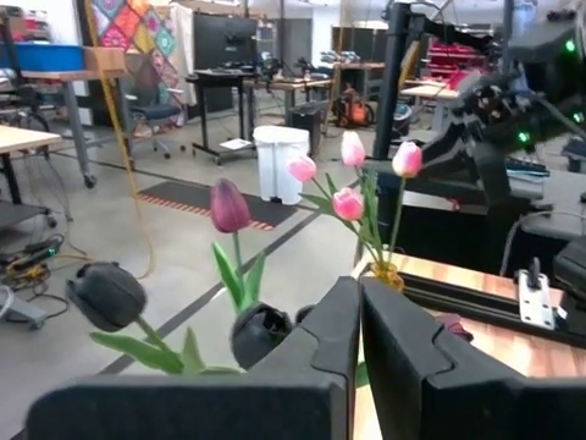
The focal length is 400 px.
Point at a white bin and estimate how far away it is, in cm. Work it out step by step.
Location: (278, 159)
Endpoints: (281, 126), (281, 202)
Size in pixels = 202 - 126 = 76 px
Real size ~ 65.9 cm
Depth = focal length * real size / size in pixels = 400 * 65.9 / 76 = 346.8 cm
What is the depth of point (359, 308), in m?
0.086
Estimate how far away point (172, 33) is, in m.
5.678
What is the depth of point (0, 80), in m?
2.372
